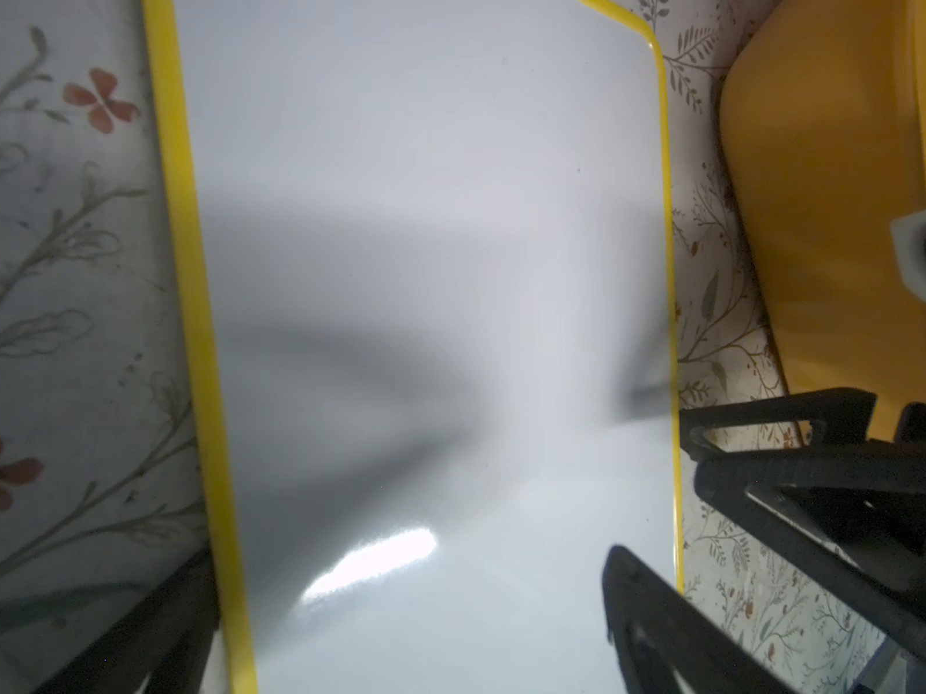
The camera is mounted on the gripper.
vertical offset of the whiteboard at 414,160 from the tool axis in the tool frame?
8 cm up
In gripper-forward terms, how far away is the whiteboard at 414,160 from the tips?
About 6 cm
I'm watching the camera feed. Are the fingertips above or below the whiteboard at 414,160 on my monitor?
Below
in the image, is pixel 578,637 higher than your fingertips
No
